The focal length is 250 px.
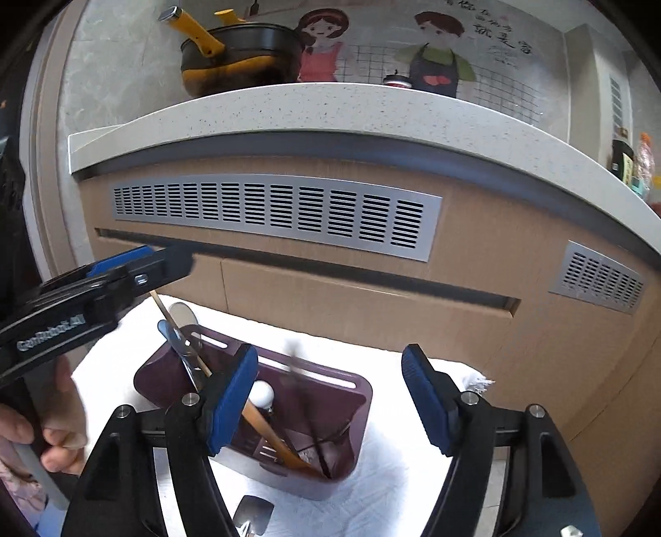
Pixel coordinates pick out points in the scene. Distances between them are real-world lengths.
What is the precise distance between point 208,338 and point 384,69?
85.1 cm

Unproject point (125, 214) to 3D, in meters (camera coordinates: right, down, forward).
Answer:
(-0.400, -0.131, 0.369)

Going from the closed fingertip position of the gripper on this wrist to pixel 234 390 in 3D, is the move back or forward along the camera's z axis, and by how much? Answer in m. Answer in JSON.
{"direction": "back", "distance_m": 0.047}

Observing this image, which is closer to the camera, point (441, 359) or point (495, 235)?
point (495, 235)

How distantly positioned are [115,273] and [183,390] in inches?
6.83

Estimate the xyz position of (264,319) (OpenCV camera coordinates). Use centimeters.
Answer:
(-10.3, 6.2, 39.3)

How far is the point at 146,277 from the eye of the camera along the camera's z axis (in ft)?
0.34

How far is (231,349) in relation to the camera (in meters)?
0.21

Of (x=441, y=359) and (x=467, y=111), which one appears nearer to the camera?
(x=467, y=111)

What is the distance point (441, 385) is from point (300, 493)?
18.9cm

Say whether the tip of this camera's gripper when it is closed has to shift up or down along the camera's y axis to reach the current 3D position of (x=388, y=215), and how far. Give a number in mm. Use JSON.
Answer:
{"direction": "up", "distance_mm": 109}

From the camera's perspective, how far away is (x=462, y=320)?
1.013 ft

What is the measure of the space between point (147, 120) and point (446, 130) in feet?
1.28

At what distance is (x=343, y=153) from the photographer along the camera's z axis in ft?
0.82

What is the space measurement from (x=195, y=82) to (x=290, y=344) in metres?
0.58

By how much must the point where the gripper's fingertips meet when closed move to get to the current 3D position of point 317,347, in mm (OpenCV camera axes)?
(-18, 60, 231)

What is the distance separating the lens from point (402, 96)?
0.19 metres

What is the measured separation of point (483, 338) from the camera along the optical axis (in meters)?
0.31

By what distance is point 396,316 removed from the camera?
1.087ft

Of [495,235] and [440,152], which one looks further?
[495,235]

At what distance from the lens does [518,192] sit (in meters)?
0.21

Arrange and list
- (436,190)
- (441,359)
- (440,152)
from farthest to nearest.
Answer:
(441,359)
(436,190)
(440,152)

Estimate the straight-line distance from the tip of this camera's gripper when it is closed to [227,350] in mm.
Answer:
119

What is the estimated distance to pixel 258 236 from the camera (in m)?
0.32

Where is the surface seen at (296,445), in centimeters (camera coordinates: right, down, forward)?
(-3.4, 17.1, 22.3)

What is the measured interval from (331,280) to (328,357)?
0.11 m

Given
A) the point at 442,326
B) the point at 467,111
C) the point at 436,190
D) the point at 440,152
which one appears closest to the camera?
the point at 467,111
